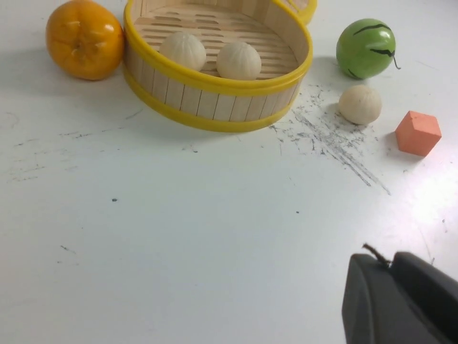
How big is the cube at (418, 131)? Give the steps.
Actual span: about 4.9 cm
Opposite edges: (413, 154), (423, 113)
Span in the image = sqrt((423 - 413)^2 + (154 - 113)^2) = 42 px
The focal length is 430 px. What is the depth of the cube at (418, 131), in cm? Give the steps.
Depth = focal length * actual span / span in the image = 430 * 4.9 / 42 = 50.2 cm
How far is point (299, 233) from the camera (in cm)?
41.1
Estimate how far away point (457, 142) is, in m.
0.556
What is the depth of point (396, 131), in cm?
53.4
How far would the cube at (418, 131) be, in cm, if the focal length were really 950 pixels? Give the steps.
Depth = focal length * actual span / span in the image = 950 * 4.9 / 42 = 110.8 cm
